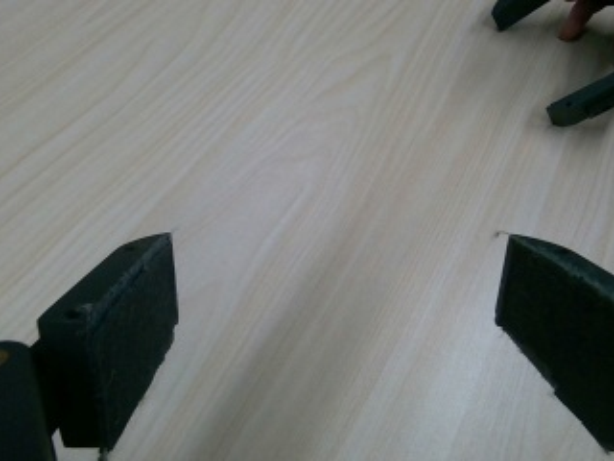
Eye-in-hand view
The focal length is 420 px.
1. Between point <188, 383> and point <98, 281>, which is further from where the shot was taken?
point <188, 383>
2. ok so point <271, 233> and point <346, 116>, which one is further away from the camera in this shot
point <346, 116>
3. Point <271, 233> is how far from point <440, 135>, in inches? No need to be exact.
about 5 in
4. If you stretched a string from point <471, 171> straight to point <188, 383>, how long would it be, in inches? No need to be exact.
about 8 in
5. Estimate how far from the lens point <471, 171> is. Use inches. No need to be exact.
about 10 in
